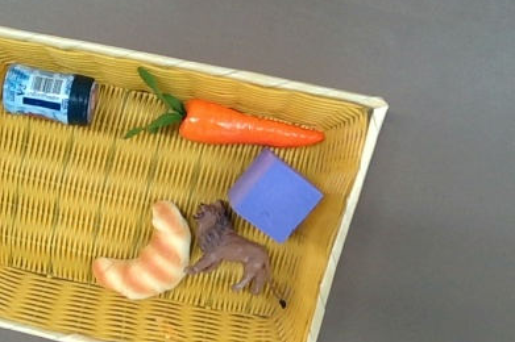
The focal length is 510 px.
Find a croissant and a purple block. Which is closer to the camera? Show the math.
Croissant: pixel (148, 257), depth ≈ 52.4 cm
Purple block: pixel (275, 194), depth ≈ 47.4 cm
Compare the depths: 47.4 < 52.4
Answer: purple block
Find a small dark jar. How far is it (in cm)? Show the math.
Pixel: (48, 94)
Edges: (3, 87), (93, 103)
Size in pixels = √((93 - 3)² + (103 - 87)²) = 91 px
Real size ≈ 8.1 cm
Depth = focal length · real size / size in pixels = 510 · 8.1 / 91 = 45.4 cm
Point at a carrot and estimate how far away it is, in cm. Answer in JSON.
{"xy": [243, 124], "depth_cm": 48.4}
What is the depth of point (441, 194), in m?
0.525
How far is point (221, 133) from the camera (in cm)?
48.5
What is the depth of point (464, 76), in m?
0.497
